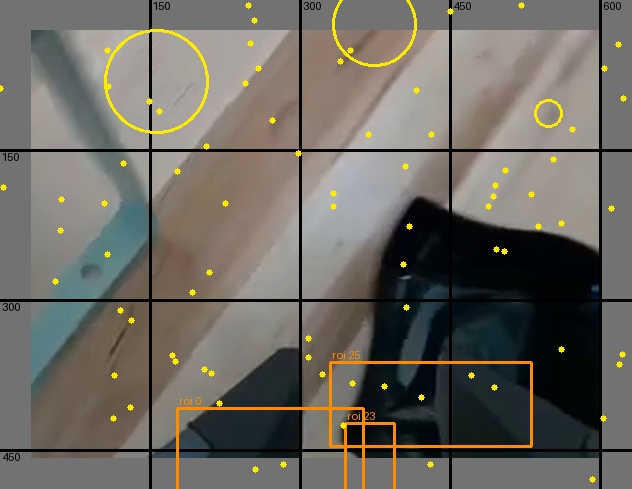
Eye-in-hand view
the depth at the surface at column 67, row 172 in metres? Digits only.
0.215
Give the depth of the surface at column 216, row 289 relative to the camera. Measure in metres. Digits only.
0.216
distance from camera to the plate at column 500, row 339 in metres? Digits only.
0.224
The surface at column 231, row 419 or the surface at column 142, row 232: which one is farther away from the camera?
surface at column 142, row 232
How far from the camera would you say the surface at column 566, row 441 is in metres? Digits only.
0.071
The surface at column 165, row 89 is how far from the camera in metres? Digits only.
0.226
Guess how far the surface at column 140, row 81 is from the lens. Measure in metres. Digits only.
0.225
